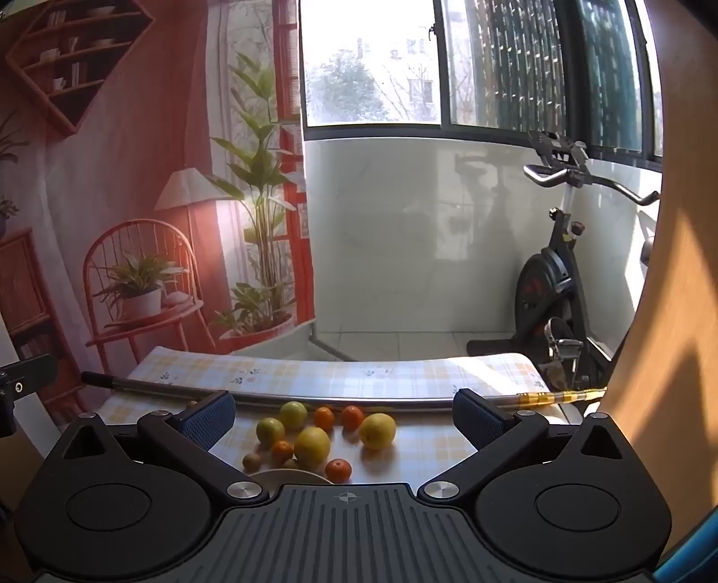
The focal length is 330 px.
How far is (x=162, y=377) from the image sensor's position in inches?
27.20

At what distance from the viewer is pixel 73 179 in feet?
2.335

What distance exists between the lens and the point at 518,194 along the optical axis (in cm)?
136.8

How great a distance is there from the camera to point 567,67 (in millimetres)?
1098

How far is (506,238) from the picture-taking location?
4.851 ft

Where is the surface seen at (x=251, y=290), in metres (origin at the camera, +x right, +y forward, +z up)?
(-0.360, 1.282, 0.093)

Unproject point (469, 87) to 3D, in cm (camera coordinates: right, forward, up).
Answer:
(63.3, 131.7, 114.3)

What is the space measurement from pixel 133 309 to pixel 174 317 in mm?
162

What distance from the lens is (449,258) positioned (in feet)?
5.147

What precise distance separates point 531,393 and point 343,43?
1.661 meters

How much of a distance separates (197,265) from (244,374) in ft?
1.925

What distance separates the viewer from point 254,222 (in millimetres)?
1197

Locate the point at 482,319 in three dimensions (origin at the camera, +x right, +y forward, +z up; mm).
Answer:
(739, 1685, -26)

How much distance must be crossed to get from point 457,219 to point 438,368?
1023 millimetres

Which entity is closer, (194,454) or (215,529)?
(215,529)

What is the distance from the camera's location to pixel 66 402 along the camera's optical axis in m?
0.872

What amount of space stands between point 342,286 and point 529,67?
1.614m

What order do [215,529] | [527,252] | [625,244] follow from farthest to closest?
[527,252]
[625,244]
[215,529]

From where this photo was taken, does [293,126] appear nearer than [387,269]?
Yes

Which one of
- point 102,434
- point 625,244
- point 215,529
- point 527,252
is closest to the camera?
point 215,529

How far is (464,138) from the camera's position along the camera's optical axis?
132.2cm

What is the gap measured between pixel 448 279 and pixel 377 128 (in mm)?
814
